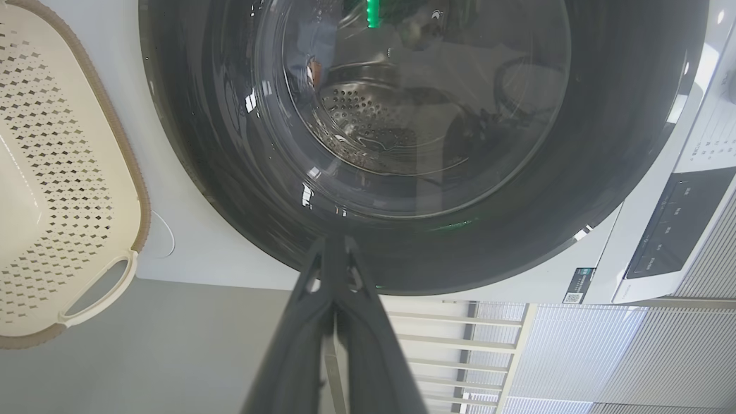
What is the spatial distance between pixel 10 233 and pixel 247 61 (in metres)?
0.347

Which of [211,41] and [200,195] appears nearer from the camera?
[211,41]

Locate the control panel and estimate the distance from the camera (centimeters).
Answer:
(679,220), 35.7 centimeters

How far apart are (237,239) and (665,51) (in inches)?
18.57

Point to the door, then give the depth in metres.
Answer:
(598, 149), 0.305 metres

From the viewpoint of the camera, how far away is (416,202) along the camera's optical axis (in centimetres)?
37.9

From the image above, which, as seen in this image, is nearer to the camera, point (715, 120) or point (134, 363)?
point (715, 120)

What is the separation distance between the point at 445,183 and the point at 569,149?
0.117 metres

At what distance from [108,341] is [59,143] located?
0.307 m

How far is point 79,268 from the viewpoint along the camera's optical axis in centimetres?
35.3

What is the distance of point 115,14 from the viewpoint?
296 mm

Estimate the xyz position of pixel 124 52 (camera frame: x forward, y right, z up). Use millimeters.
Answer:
(317, -248, 157)

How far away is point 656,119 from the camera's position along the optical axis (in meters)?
0.277

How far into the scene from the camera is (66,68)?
0.310 metres

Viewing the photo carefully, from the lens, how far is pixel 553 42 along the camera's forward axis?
29.0 cm

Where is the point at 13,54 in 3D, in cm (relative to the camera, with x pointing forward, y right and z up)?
(29.5, -35.7, 15.3)

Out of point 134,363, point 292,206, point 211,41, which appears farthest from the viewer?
point 134,363

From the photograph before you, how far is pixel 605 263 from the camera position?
0.394 meters

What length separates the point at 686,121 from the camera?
0.298 meters
